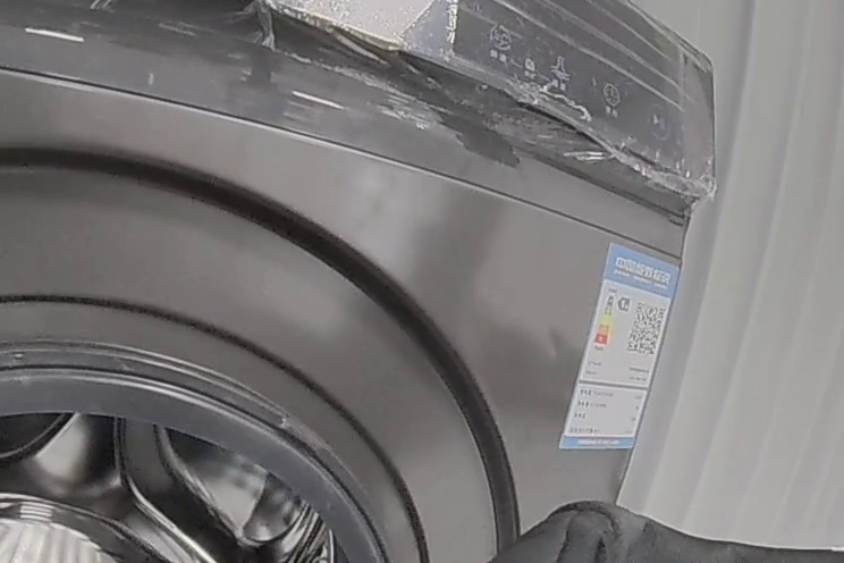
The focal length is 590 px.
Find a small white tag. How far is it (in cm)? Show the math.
Position in the image: (629, 325)
Opposite edges: (597, 448), (645, 254)
Size in the image = sqrt((645 - 597)^2 + (448 - 254)^2) = 200 px
Actual size ≈ 11.0 cm
Distance = focal length * actual size / size in the image = 590 * 11.0 / 200 = 32.5 cm
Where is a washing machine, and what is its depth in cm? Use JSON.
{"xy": [53, 241], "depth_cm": 18.1}
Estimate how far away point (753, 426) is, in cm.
117.2
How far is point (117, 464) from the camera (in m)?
0.480
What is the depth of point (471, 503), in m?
0.291
